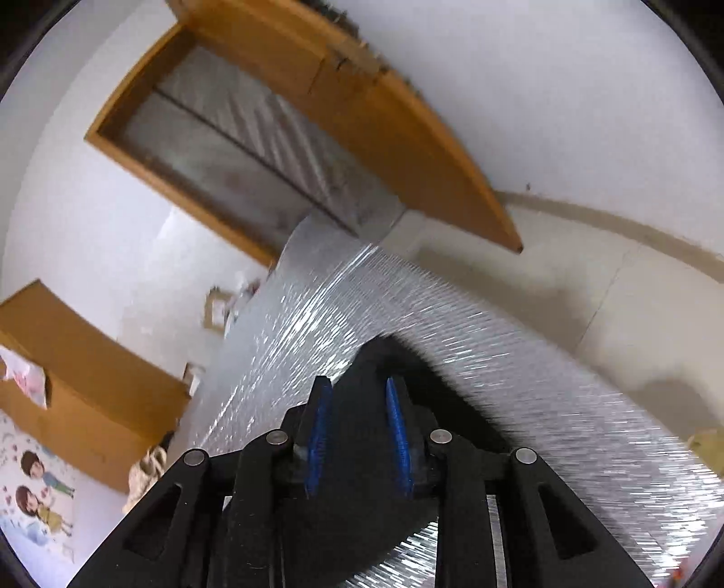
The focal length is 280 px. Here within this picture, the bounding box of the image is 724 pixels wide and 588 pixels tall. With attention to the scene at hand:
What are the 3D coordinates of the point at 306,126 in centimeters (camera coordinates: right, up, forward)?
(-32.6, 110.1, 138.8)

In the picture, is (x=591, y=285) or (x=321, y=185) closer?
(x=591, y=285)

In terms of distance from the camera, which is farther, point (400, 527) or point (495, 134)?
point (495, 134)

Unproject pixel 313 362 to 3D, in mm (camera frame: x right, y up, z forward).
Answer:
(-48, -53, 277)

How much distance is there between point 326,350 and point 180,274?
1.414 meters

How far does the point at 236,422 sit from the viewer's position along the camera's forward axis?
35.2cm

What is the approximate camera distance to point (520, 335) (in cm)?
13.7

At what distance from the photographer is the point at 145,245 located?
45.21 inches

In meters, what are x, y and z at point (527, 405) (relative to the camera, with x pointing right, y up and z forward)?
(0.082, -0.046, 0.113)

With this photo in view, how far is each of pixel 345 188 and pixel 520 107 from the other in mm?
1227

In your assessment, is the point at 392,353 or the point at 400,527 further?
the point at 392,353

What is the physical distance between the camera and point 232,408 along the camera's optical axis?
1.284 ft

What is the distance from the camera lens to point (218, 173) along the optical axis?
4.409 ft

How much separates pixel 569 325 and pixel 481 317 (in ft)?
2.723

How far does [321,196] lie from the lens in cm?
162.0

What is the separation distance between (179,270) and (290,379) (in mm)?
1371

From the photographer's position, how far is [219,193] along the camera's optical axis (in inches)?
54.70

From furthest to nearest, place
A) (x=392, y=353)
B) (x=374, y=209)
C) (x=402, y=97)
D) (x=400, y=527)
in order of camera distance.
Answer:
(x=374, y=209) > (x=402, y=97) > (x=392, y=353) > (x=400, y=527)

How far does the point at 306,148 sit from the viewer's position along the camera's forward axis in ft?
4.772

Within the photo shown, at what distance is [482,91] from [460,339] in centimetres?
90.1

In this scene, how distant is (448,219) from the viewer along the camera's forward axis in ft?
4.431

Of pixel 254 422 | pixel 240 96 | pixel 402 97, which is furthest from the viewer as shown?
pixel 240 96

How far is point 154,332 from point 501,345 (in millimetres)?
1793
